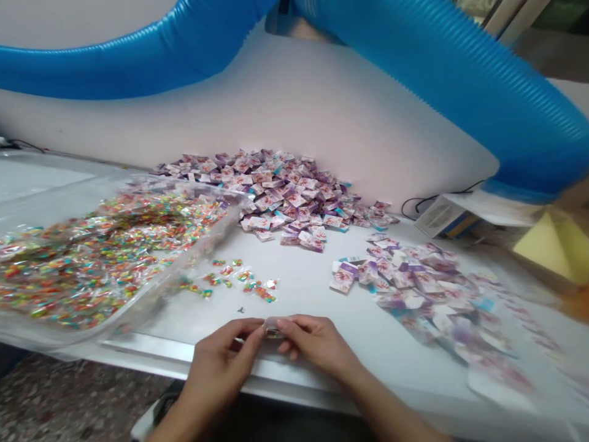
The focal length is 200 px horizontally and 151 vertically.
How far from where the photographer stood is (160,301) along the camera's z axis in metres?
0.326

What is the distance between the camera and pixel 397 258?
0.521 m

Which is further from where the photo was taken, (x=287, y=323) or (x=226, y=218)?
(x=226, y=218)

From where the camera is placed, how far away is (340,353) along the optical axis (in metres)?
0.241

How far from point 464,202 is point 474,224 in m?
0.159

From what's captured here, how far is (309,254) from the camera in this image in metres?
0.512

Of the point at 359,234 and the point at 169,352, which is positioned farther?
the point at 359,234

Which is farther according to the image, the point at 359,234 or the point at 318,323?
the point at 359,234

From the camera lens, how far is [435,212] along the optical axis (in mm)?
720

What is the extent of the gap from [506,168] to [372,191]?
372 millimetres

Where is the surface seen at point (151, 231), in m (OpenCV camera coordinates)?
(-0.336, 0.032, 0.450)

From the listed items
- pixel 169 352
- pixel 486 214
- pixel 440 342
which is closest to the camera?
pixel 169 352

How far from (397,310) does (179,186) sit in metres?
0.706

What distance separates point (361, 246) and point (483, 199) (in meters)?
0.388

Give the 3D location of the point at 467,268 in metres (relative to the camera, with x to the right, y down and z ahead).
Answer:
(0.517, 0.190, 0.592)

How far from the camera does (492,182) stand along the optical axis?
55.2 centimetres

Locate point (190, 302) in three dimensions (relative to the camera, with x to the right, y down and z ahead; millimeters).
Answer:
(-187, 196, 343)

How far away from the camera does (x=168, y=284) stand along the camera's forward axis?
1.140 feet

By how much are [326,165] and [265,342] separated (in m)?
0.708

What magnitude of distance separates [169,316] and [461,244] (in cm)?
89.9

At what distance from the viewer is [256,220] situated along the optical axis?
0.552 meters

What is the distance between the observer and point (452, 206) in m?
0.665

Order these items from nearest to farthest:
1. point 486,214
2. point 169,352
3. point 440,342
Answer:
point 169,352
point 440,342
point 486,214
